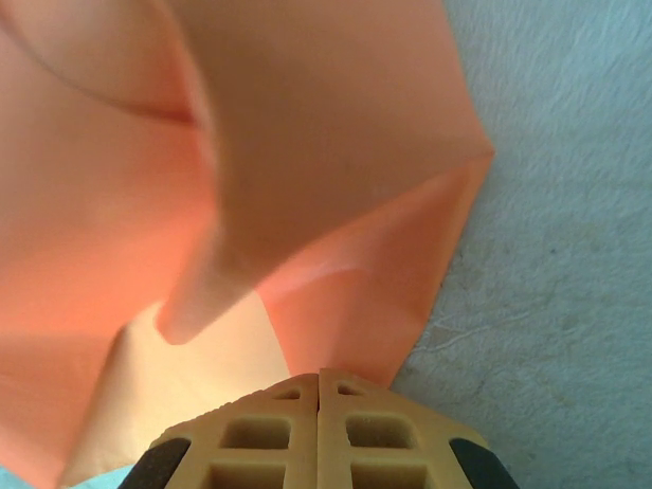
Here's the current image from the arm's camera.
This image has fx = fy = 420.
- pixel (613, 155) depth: 67 millimeters
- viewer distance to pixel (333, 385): 83 millimeters
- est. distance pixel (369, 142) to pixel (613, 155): 41 millimeters
